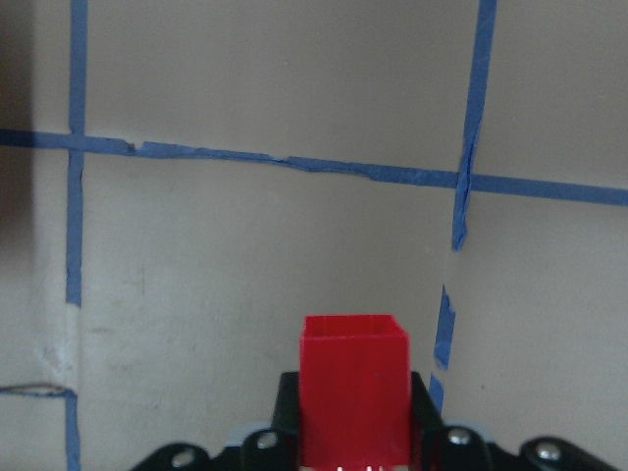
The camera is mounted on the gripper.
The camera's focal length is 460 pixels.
- Which of the red block at pixel (353,388) and point (152,130) is at the greater distance from the camera?
- Point (152,130)
- So how far away from us is point (39,294) in this picture? [centimetres]
- Roughly 29.6 cm
- Camera-to-point (573,147) range? [centimetres]
- Roughly 26.8 cm
- Estimate the distance from the camera to point (351,303). [centimetres]
- Roughly 28.8 cm
